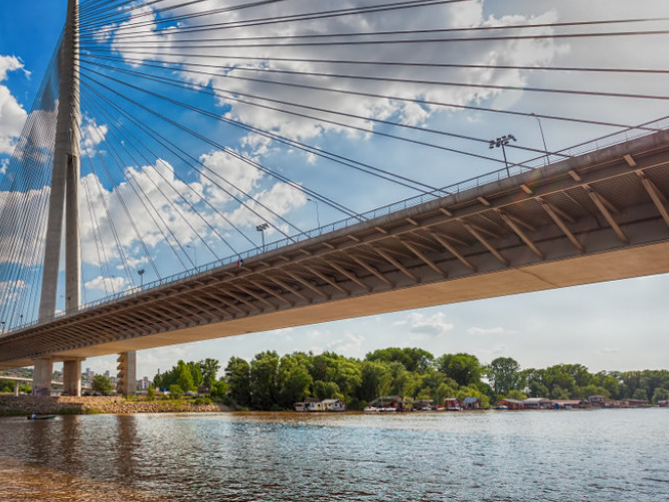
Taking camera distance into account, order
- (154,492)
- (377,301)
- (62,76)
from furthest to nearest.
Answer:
1. (62,76)
2. (377,301)
3. (154,492)

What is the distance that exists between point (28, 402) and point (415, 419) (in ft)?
161

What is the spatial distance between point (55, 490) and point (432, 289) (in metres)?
19.5

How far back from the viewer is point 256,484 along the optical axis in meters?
17.0

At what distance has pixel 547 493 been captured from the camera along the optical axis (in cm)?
1722

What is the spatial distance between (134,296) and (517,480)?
1257 inches

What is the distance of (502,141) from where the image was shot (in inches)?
1023

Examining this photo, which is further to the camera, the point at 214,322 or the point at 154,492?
the point at 214,322

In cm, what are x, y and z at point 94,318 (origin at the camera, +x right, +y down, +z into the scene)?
(-2259, 635, 4908)

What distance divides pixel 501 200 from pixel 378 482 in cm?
1153

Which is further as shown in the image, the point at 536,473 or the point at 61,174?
the point at 61,174

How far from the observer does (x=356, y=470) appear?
69.0ft

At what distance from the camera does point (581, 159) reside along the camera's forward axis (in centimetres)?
1947

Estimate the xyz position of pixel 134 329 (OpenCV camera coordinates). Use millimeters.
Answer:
(-19452, 7629, 51088)

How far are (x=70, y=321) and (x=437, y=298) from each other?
1503 inches

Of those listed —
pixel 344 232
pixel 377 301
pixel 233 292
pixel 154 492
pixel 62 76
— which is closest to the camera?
pixel 154 492

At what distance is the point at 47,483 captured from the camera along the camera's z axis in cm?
1573

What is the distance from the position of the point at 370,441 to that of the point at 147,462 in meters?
16.6

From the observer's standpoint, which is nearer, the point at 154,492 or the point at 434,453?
the point at 154,492

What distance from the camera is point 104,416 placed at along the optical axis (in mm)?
63418

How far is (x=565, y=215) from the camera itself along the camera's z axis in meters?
22.3

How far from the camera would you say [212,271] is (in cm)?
3443

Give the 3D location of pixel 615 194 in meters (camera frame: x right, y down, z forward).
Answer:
(10.25, -2.08, 20.91)
